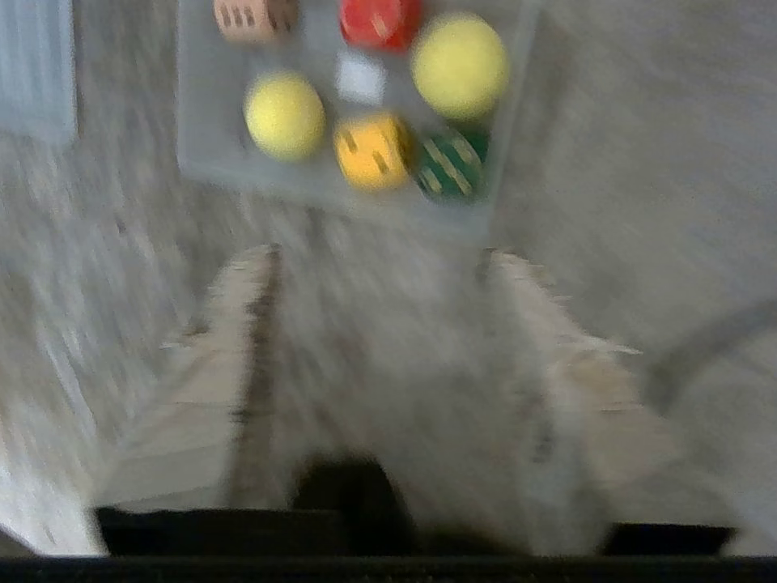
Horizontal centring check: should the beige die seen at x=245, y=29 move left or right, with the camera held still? Right
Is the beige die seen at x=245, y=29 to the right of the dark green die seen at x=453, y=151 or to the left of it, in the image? Left
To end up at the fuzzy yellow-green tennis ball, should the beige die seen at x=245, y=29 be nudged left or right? Right
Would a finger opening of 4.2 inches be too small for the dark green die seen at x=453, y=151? No
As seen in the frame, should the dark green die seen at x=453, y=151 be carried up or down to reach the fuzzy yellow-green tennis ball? Up
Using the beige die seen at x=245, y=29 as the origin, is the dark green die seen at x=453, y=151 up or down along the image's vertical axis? Down
